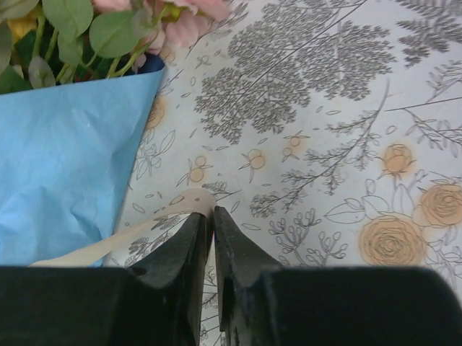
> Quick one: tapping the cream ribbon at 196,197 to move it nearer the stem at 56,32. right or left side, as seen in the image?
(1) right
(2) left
(1)
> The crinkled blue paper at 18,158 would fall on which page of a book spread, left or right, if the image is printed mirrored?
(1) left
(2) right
(2)
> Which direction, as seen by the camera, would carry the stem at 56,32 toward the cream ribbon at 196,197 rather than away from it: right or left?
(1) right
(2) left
(1)
